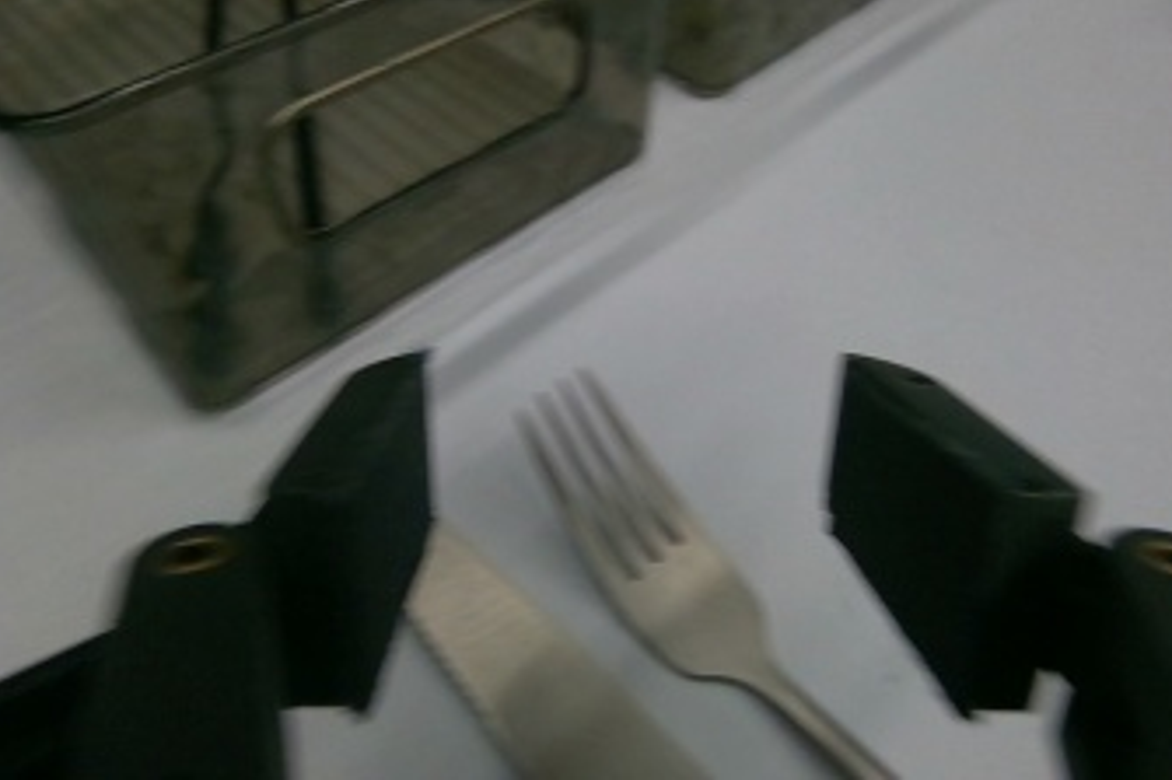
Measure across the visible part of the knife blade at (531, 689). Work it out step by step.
Physical size ~ 2.2 cm
Edges: (488, 733), (577, 644)
Size in pixels = sqrt((577 - 488)**2 + (733 - 644)**2) = 126 px
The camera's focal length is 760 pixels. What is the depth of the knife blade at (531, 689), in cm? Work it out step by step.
Depth = focal length * physical size / size in pixels = 760 * 2.2 / 126 = 13.3 cm
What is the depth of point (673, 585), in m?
0.152
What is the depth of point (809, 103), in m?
0.252
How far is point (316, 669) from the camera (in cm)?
7.0
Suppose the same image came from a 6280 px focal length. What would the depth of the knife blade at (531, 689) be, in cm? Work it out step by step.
Depth = focal length * physical size / size in pixels = 6280 * 2.2 / 126 = 109.7 cm
